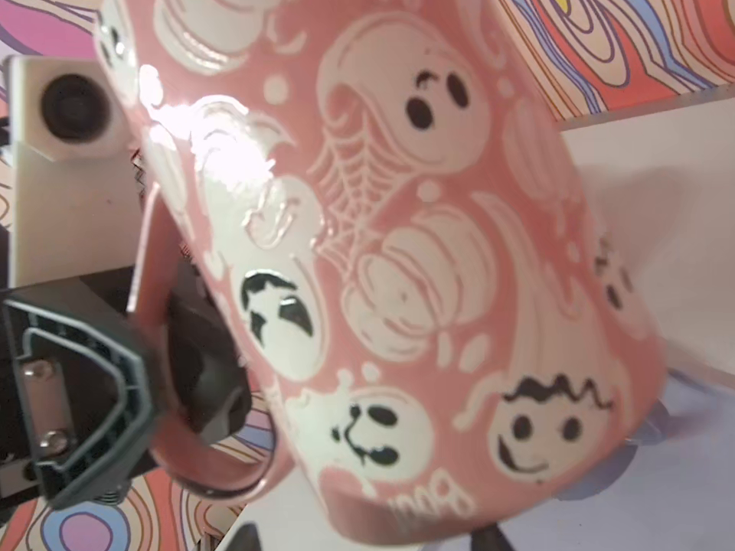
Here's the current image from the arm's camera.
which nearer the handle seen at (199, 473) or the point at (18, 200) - The handle seen at (199, 473).
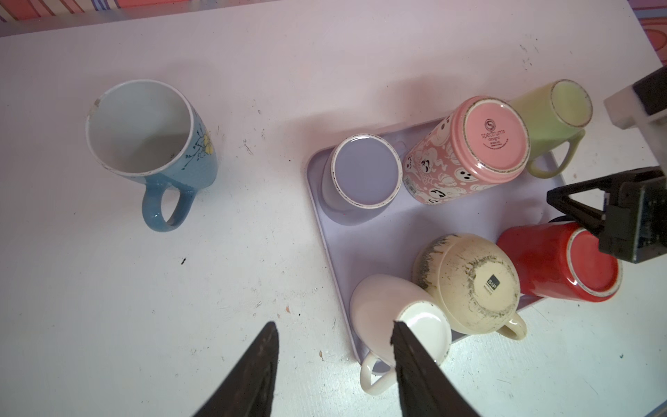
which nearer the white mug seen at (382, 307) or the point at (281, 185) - The white mug seen at (382, 307).
